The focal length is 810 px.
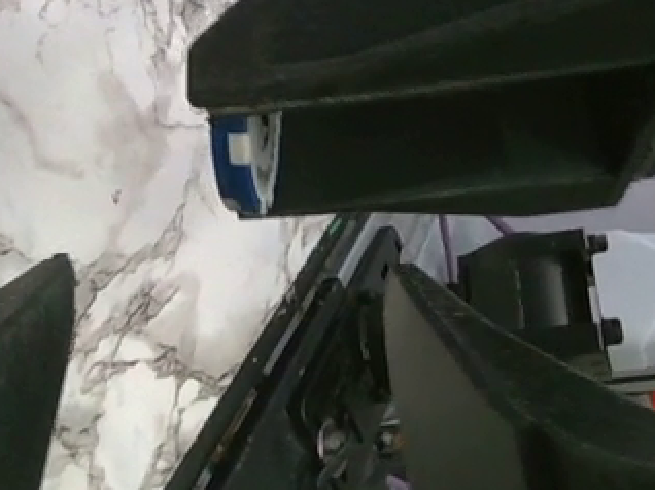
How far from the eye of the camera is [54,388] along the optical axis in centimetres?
13.8

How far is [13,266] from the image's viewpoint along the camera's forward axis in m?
0.278

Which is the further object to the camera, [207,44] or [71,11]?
[71,11]

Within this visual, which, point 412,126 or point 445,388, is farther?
point 412,126

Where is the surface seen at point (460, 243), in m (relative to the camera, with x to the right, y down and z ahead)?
(0.112, -0.002, 0.701)

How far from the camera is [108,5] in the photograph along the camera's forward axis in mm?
350

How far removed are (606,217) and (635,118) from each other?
61.5cm

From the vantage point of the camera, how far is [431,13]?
0.131 meters

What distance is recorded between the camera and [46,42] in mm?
310

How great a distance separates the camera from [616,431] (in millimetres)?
77

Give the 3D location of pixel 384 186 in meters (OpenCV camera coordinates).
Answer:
(0.011, -0.012, 0.167)

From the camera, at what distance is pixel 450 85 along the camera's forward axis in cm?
13.0

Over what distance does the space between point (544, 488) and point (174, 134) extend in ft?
1.073

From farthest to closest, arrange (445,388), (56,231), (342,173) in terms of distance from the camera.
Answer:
(56,231)
(342,173)
(445,388)

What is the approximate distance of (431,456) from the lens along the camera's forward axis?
117 millimetres

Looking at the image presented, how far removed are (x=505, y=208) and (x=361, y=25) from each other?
62mm

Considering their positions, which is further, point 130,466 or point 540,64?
point 130,466

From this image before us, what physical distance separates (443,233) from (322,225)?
20.8 cm

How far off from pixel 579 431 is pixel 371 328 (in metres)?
0.415

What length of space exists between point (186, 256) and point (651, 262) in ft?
0.760

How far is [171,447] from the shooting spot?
0.339 metres

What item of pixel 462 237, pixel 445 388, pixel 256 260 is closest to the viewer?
pixel 445 388

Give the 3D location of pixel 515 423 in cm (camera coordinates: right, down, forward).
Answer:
(1.8, 1.7, 8.0)
